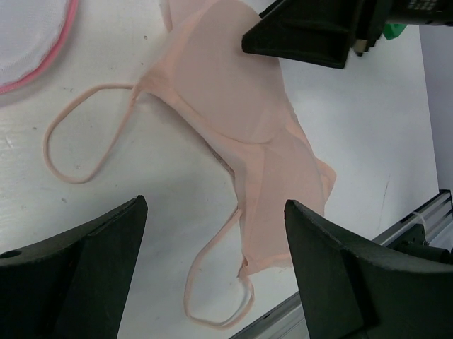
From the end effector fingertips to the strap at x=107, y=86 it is 13 cm.
